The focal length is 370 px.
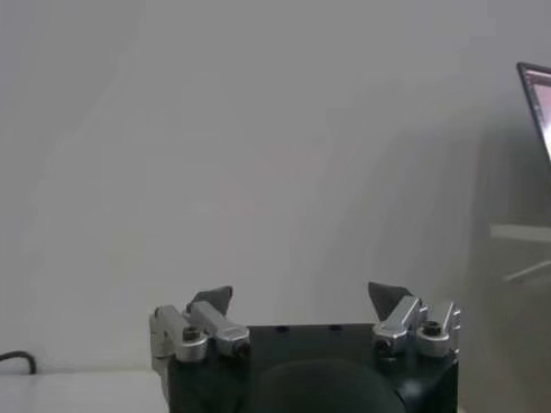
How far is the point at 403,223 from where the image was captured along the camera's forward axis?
1.892 ft

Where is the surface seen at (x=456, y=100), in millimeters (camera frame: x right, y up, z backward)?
(298, 175, -597)

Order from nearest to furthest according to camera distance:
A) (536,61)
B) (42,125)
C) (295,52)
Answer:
1. (42,125)
2. (295,52)
3. (536,61)

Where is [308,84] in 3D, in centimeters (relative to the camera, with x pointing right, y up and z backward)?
(4.8, 17.8, -54.1)

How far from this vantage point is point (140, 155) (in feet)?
1.614

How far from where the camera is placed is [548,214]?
0.631m

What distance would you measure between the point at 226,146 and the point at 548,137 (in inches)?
17.53

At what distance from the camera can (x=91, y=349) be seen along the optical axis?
19.09 inches

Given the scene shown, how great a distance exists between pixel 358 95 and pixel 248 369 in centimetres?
50.1

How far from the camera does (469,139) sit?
0.603 metres

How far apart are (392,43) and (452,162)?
0.214m

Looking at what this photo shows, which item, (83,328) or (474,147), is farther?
(474,147)

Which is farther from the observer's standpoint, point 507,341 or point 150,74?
point 507,341

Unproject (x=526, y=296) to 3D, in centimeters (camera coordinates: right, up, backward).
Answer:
(42.4, -15.2, -59.7)

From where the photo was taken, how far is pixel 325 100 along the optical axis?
1.799 ft

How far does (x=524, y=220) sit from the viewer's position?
62.1 cm

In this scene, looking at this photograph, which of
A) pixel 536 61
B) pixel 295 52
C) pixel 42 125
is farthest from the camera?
pixel 536 61

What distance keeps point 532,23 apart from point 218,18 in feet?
1.800

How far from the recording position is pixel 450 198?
594mm

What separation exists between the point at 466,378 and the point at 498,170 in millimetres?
356

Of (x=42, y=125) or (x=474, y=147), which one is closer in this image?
(x=42, y=125)

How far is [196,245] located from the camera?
512 millimetres

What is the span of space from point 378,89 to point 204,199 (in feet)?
1.026
